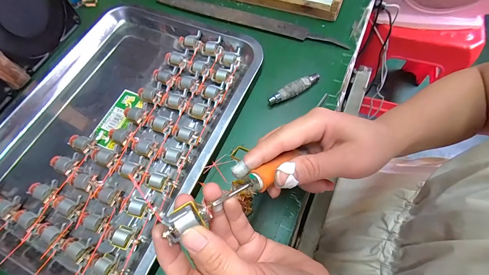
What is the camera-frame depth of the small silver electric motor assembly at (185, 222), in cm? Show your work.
Edge pixels: (162, 236), (208, 209)
True span across the line of sight ≈ 3.4 cm
Apparent span = √((208 − 162)² + (236 − 209)²) = 53 px
Focal length ≈ 250 px
Distance from the camera = focal length × true span / apparent span = 250 × 3.4 / 53 = 16.0 cm
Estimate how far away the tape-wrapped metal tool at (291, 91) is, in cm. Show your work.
Edge pixels: (268, 101), (319, 75)
True span across the line of sight ≈ 7.0 cm
Apparent span = √((319 − 268)² + (101 − 75)²) = 57 px
Distance from the camera = focal length × true span / apparent span = 250 × 7.0 / 57 = 30.7 cm
